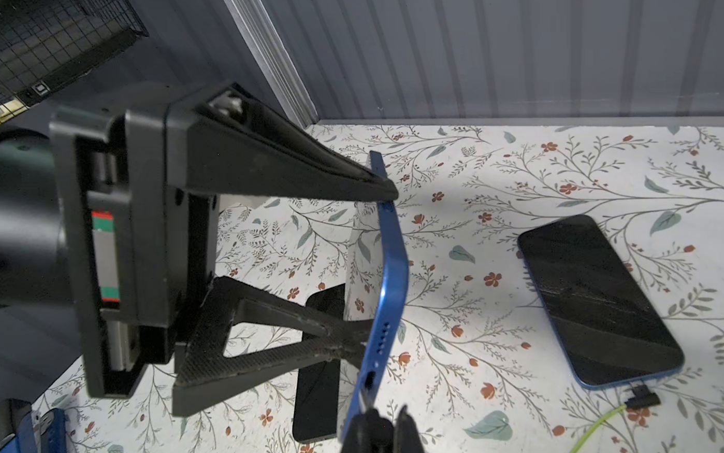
| distance from camera to point [457, 186] (cm) | 44.0 |
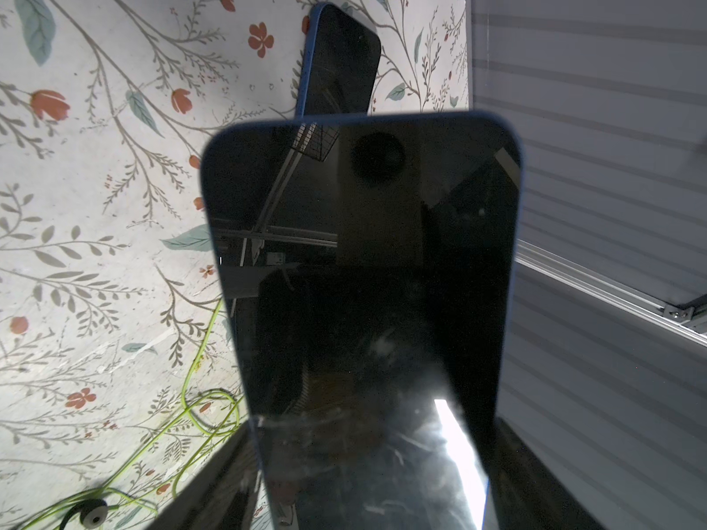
| distance from camera to point [250, 414] (cm) | 8.0 |
